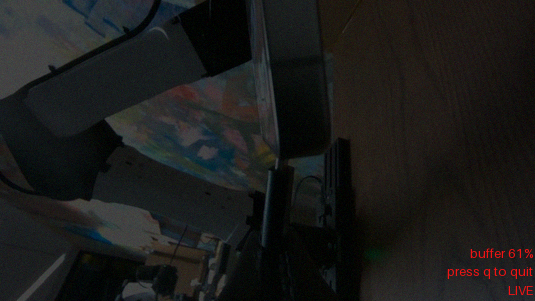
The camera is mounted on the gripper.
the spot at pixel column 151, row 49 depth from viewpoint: 243 mm.
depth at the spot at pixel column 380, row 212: 362 mm.
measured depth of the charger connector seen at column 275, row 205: 78 mm.
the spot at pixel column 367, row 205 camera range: 398 mm.
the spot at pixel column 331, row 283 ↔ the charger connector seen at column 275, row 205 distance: 363 mm.
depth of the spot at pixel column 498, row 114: 238 mm.
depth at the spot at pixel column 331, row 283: 383 mm.
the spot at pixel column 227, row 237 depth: 358 mm.
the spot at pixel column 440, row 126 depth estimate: 300 mm.
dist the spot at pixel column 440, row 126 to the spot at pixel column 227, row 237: 290 mm.
